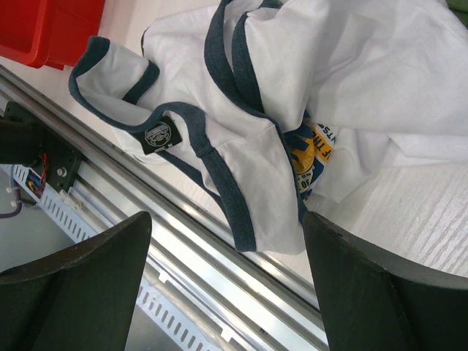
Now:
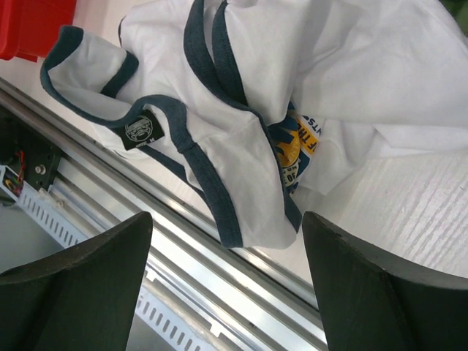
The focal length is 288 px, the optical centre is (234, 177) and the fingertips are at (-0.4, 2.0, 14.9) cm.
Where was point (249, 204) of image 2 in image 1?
[263, 208]
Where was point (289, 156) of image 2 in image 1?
[304, 162]
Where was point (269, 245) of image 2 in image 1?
[282, 250]
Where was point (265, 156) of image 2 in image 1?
[280, 162]
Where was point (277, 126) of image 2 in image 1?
[292, 134]
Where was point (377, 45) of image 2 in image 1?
[392, 57]
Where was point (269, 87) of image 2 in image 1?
[286, 96]
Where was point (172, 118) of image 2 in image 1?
[191, 124]
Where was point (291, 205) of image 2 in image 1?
[304, 211]
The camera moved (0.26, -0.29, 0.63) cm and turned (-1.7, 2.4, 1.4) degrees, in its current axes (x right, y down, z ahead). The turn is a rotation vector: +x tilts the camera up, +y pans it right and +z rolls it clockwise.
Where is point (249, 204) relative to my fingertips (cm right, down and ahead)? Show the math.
Same point in image 1: (263, 208)
Lens distortion: small
With the camera's turn undone = (263, 208) rotated by (1.7, -2.4, -1.4) degrees = (251, 199)
Shift in y = 199 - 204 = -5 px, too small to triangulate
Depth by eye ≈ 19.6 cm
Right of the camera = (x - centre x) × depth / focal length = (249 - 234) × 19.6 / 288 = 1.0 cm
Down from the camera = (y - centre y) × depth / focal length = (204 - 177) × 19.6 / 288 = 1.8 cm
From the fingertips = (right, down, depth) - fingertips = (1.0, 1.8, 19.6) - (-0.4, 2.0, 14.9) = (1.4, -0.2, 4.7) cm
If I closed now, would that point be between the fingertips? no
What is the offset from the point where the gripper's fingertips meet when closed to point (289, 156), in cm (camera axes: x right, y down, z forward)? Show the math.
Same point in image 1: (304, 162)
Lens distortion: small
With the camera's turn undone = (304, 162) rotated by (1.7, -2.4, -1.4) degrees = (291, 152)
Shift in y = 152 - 156 = -4 px, too small to triangulate
Depth by eye ≈ 20.4 cm
Right of the camera = (x - centre x) × depth / focal length = (289 - 234) × 20.4 / 288 = 3.9 cm
Down from the camera = (y - centre y) × depth / focal length = (156 - 177) × 20.4 / 288 = -1.5 cm
From the fingertips = (right, down, depth) - fingertips = (3.9, -1.5, 20.4) - (-0.4, 2.0, 14.9) = (4.3, -3.5, 5.5) cm
If I closed now, would that point be between the fingertips? no
